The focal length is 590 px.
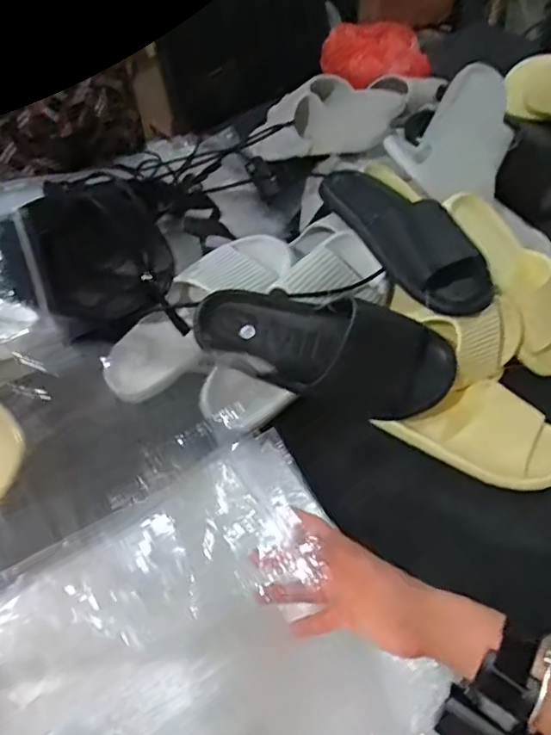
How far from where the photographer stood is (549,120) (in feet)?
3.659

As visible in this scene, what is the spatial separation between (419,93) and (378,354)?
681 millimetres

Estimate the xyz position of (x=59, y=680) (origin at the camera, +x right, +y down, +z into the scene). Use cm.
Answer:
(-18.3, 26.5, 49.9)

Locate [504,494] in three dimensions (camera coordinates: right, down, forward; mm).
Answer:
(251, 139, 646)

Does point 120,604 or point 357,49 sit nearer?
point 120,604

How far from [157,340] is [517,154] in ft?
2.350

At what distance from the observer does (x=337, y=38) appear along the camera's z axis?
4.228ft

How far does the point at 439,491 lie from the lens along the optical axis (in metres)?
0.653

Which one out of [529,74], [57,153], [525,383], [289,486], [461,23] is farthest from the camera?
[461,23]

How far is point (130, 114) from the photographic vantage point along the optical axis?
118.1 cm

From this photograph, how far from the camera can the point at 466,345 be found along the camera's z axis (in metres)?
0.660

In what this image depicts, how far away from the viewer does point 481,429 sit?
0.668 m

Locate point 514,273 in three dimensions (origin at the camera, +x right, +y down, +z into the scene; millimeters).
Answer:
(308, -122, 760)

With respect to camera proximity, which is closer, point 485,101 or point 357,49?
point 485,101

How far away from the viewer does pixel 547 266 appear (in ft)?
2.424

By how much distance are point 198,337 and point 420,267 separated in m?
0.259

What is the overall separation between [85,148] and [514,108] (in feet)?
2.854

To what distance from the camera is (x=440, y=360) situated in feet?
2.076

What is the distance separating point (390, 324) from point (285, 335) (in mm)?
113

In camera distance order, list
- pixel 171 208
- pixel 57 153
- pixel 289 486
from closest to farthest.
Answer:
1. pixel 289 486
2. pixel 171 208
3. pixel 57 153

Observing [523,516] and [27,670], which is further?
[523,516]

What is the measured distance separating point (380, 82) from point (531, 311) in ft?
1.995

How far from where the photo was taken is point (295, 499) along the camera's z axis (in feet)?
1.905
